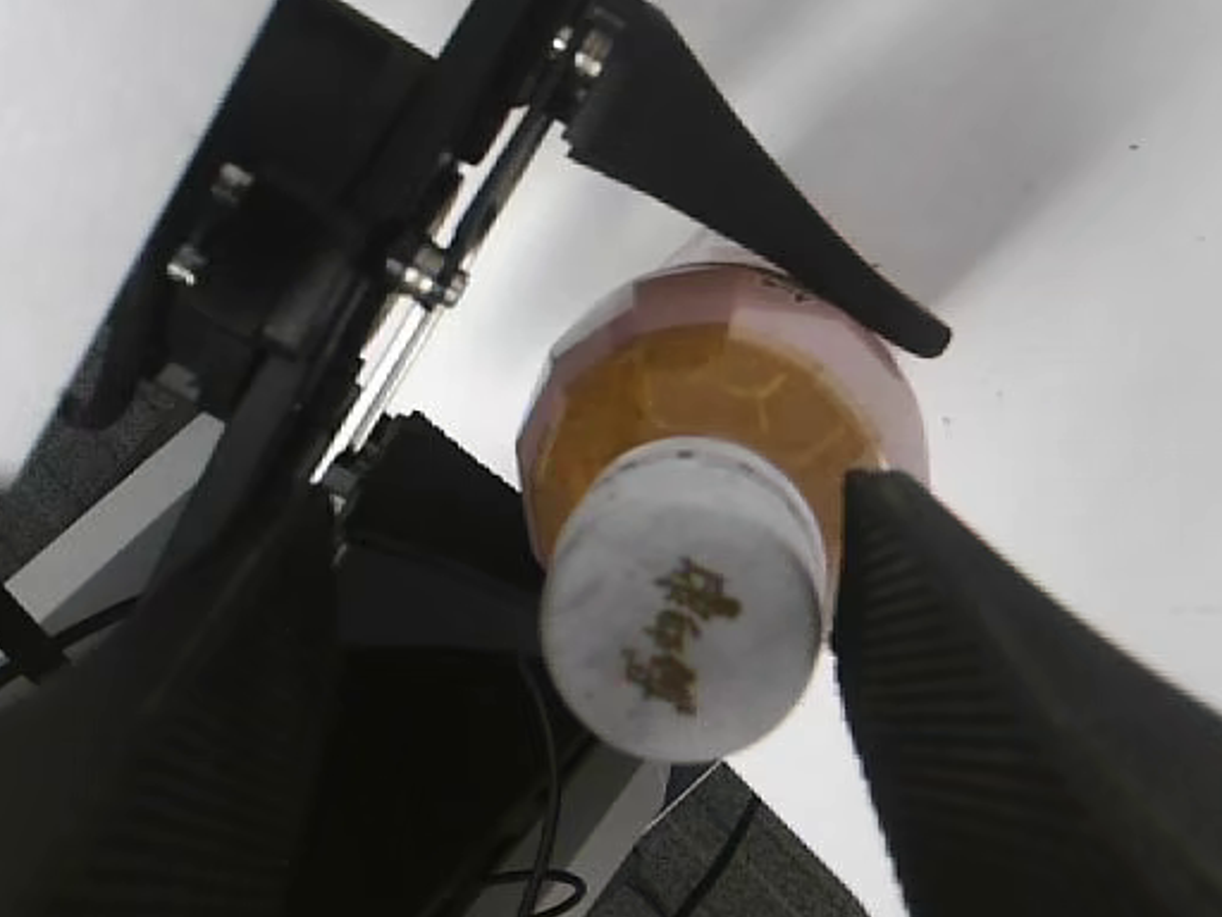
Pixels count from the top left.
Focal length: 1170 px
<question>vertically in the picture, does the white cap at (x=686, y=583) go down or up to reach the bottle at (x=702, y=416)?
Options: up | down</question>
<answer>up</answer>
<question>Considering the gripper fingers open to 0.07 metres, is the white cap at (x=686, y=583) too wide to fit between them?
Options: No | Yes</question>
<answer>No</answer>
